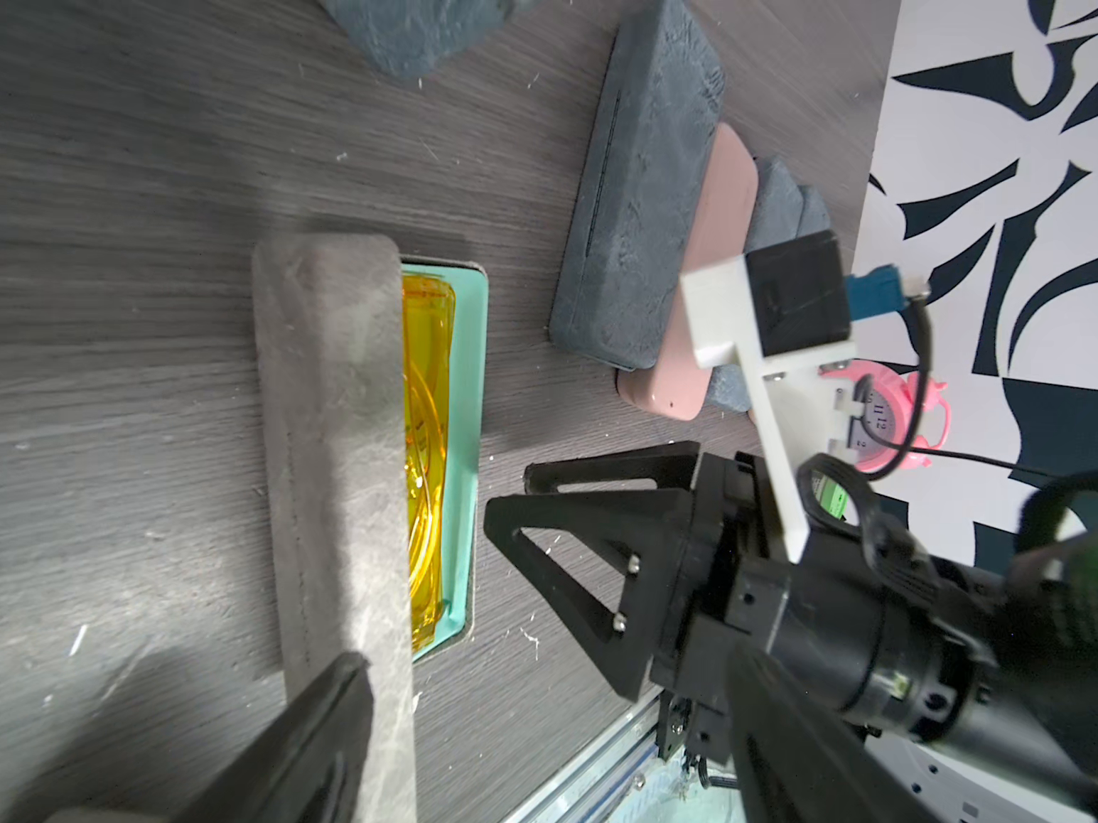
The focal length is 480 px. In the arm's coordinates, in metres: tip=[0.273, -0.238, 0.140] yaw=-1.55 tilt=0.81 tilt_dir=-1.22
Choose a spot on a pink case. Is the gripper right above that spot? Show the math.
Pink case: pixel (665, 389)
Where the gripper would land: (313, 496)
Gap right in the image ≈ 0.192 m
Gap up in the image ≈ 0.016 m
Image right, in the arm's axes = (cos(yaw), sin(yaw)) = (cos(-1.55), sin(-1.55)) = (0.021, -1.000)
Image up, in the arm's axes = (-sin(yaw), cos(yaw)) = (1.000, 0.021)
Move = gap right * image right + gap up * image up = 0.192 * (0.021, -1.000) + 0.016 * (1.000, 0.021) = (0.020, -0.192) m
Target = tip + move = (0.273, -0.238) + (0.020, -0.192) = (0.293, -0.430) m
Distance to move = sqrt(0.020^2 + (-0.192)^2) = 0.193 m
Lined up (within 0.02 m)? 0.193 >= 0.02, so no
